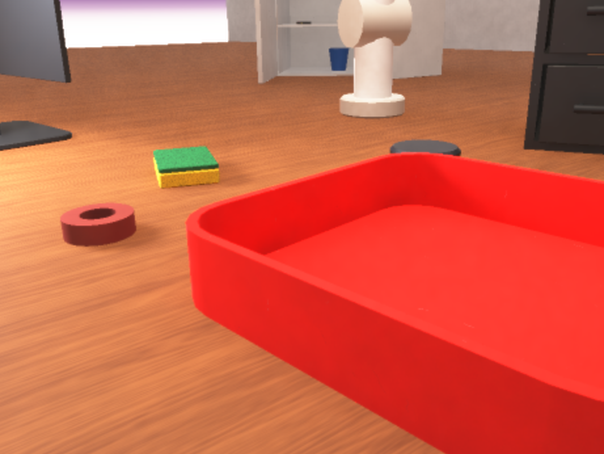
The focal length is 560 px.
(1) Work out how far the sponge at pixel <185, 167> is from the camera's viewpoint. Measure in inches. Format: JSON
Solution: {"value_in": 25.6}
(2) Guess how far point <490, 400> is from the lens. Measure in inches. Format: JSON
Solution: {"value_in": 8.9}
(3) Compute the depth of the bin at pixel <510, 291> in camera coordinates. Measure in inches. Format: JSON
Solution: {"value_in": 15.2}
(4) How far does point <413, 444> lie from the point of view of this shot (inches)? Format: JSON
Solution: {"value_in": 10.1}
(5) Work out how far point <598, 46> is from the camera's viewpoint. Measure in inches. Format: JSON
Solution: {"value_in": 28.5}
(6) What's the depth of point <539, 387> in this frame (inches)? Format: JSON
Solution: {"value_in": 8.2}
(7) is the camera less than 3.6 inches away from point <553, 415>
Format: JSON
Solution: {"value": false}
